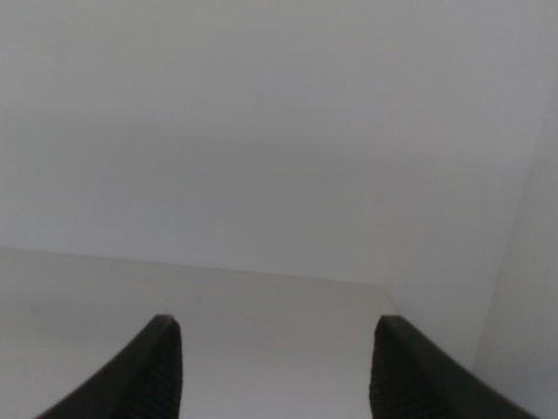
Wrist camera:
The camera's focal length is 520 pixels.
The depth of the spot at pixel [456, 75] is 604 millimeters.
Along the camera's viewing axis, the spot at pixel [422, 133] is 623 millimeters out.
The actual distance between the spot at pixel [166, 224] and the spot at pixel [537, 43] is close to 471 millimeters.
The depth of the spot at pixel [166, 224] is 649 millimeters.
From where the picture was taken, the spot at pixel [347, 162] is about 630 millimeters away.
